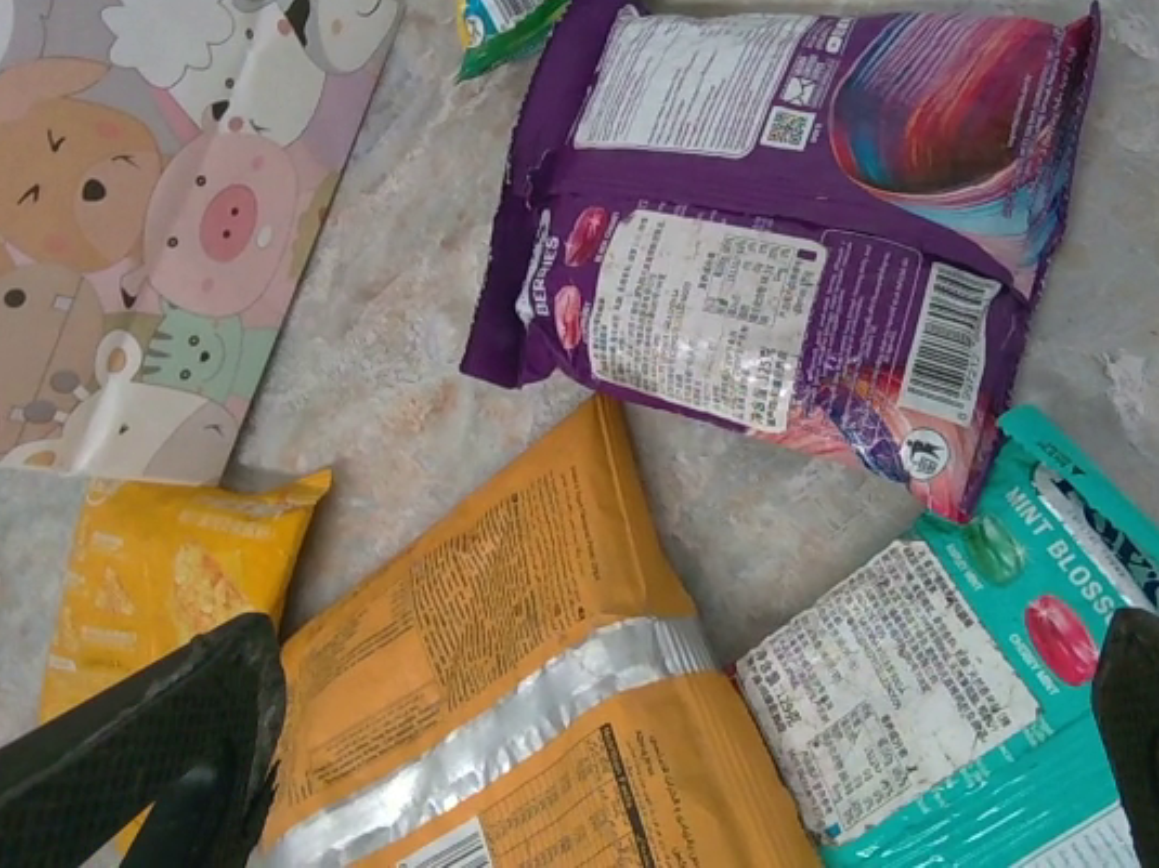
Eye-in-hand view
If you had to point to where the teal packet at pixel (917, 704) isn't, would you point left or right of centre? left
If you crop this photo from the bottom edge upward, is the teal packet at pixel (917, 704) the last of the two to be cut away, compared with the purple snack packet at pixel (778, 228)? no
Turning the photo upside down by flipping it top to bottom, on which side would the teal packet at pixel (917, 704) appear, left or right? right
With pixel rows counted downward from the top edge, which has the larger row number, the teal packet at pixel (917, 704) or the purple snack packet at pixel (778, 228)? the teal packet
